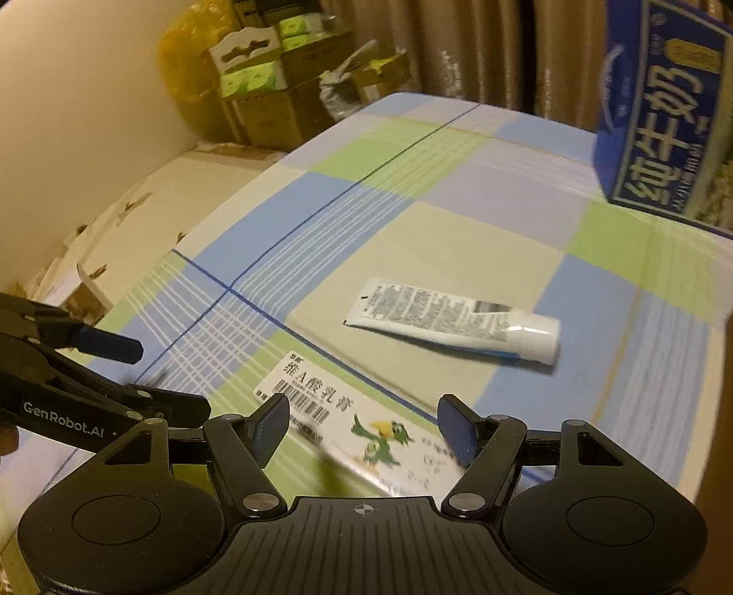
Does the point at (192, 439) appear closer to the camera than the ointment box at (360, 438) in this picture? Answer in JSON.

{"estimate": true}

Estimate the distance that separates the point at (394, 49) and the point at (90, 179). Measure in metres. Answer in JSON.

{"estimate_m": 1.482}

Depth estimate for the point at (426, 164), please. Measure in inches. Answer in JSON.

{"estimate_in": 14.5}

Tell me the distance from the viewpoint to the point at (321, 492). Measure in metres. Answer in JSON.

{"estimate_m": 0.172}

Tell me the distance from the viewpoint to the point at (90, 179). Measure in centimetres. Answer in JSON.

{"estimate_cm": 114.0}

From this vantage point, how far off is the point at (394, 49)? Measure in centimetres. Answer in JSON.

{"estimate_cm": 131.8}

